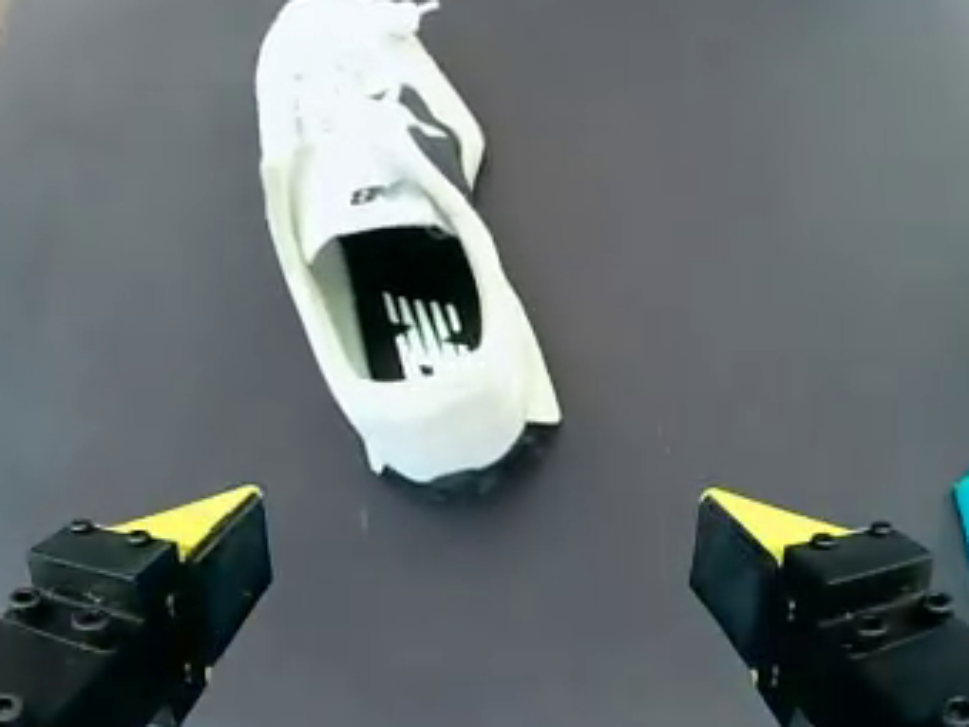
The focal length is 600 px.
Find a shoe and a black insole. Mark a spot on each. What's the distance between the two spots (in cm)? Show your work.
Shoe: pixel (426, 349), depth: about 25.9 cm
Black insole: pixel (414, 277), depth: about 27.1 cm
Gap across the image: about 3.2 cm
Depth gap = 27.1 - 25.9 = 1.2 cm
Total distance = sqrt(gap across the image^2 + depth gap^2) = sqrt(3.2^2 + 1.2^2) = 3.4 cm
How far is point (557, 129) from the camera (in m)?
0.330
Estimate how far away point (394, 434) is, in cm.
21.2
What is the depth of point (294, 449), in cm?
29.0
